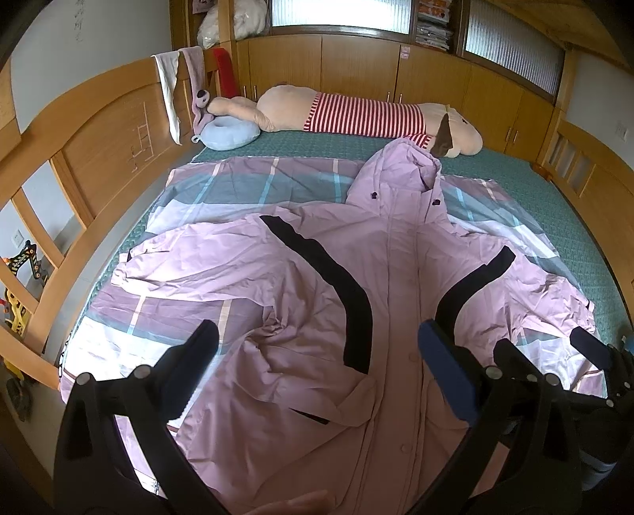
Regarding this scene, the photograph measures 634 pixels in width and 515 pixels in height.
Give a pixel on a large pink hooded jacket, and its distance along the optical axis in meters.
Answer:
(392, 285), 0.445 meters

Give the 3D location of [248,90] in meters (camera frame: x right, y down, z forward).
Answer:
(-0.382, -0.898, 1.089)

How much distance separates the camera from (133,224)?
1.960ft

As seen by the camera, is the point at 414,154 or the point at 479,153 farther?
the point at 479,153

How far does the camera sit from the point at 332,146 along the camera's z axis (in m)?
0.898

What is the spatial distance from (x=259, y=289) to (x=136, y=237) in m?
0.451

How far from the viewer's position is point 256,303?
16.14 inches

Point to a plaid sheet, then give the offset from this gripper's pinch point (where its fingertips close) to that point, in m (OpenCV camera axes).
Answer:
(222, 186), offset (-0.294, -0.238, 0.563)

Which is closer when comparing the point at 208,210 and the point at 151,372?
the point at 151,372

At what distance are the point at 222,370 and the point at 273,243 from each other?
0.273 meters

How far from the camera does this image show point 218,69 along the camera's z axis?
85.3 centimetres

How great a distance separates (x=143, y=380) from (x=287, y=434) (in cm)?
26.7

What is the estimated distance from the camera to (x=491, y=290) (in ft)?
1.355

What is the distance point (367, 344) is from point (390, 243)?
0.239 m

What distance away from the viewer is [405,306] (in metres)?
0.415

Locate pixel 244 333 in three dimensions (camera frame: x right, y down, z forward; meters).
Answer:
(-0.127, 0.140, 0.393)

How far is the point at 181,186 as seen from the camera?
68.0 cm

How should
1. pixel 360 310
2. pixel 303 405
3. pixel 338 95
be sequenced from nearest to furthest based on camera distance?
pixel 303 405 → pixel 360 310 → pixel 338 95

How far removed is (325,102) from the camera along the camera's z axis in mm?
933
